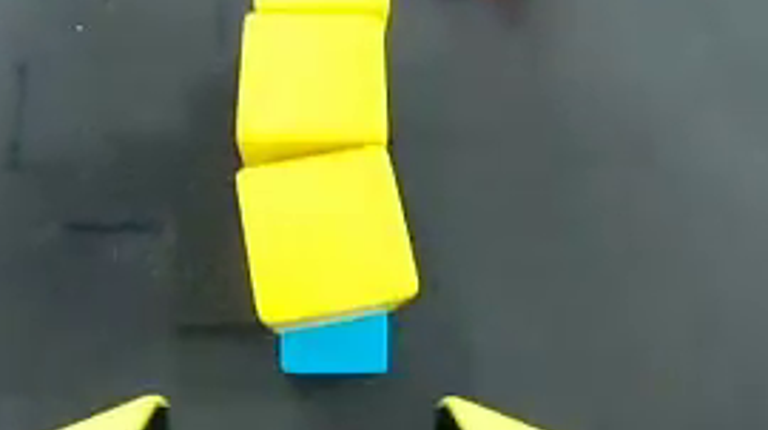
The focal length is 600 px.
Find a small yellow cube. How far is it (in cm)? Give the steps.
Pixel: (314, 69)
Endpoints: (240, 88), (385, 88)
Size in pixels = 385 - 240 = 145 px
True size ~ 3.1 cm
Depth = focal length * true size / size in pixels = 600 * 3.1 / 145 = 12.8 cm
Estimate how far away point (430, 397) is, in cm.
18.9
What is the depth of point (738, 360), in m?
0.187
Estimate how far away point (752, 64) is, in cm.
23.0
